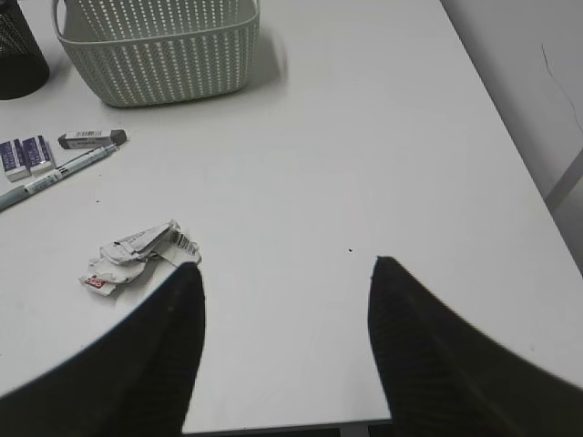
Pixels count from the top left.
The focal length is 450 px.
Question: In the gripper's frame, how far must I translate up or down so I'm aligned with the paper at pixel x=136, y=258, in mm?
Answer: down: 116

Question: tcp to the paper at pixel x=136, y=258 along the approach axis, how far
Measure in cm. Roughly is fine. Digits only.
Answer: 21

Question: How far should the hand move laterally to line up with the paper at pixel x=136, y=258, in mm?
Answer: left: 118

